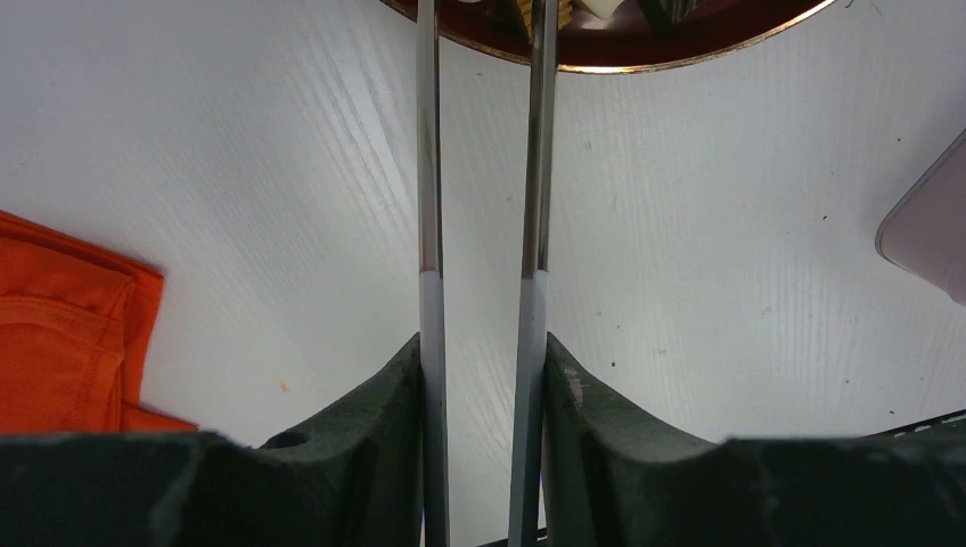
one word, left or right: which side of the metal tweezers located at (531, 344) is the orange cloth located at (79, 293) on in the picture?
Left.
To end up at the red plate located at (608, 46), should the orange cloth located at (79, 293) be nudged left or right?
Right.
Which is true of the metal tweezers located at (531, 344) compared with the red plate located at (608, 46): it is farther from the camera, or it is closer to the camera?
Closer.
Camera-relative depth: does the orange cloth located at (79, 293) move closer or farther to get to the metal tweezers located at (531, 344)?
Closer.
